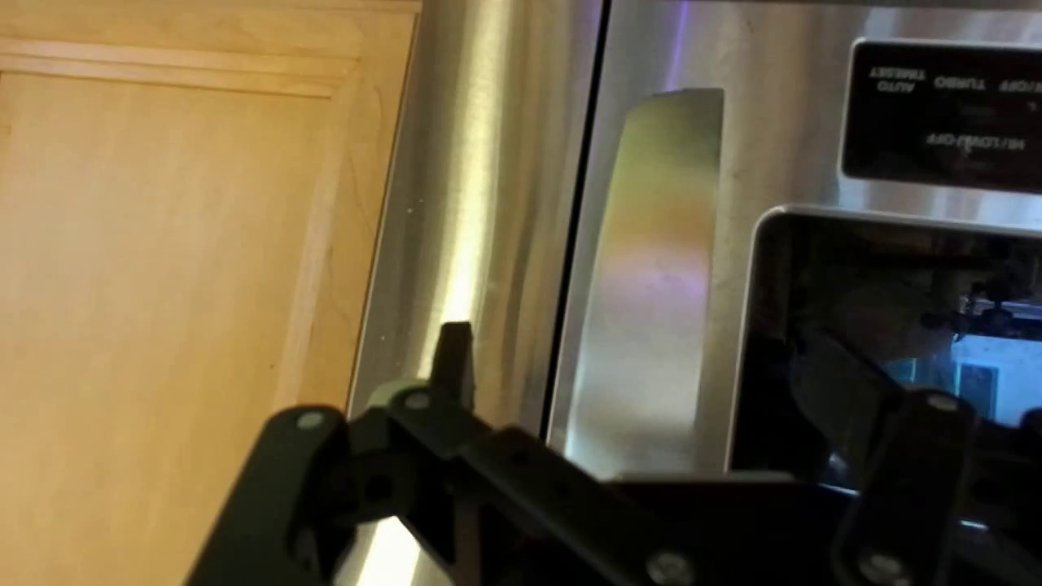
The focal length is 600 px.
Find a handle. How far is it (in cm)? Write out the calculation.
Location: (651, 277)
Endpoints: (590, 276), (709, 287)
Size in the image = sqrt((709 - 590)**2 + (287 - 276)**2) = 120 px
Real size ~ 3.6 cm
Distance = focal length * real size / size in the image = 600 * 3.6 / 120 = 18.0 cm
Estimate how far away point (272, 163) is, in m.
0.340
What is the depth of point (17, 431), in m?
0.354
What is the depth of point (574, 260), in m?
0.214
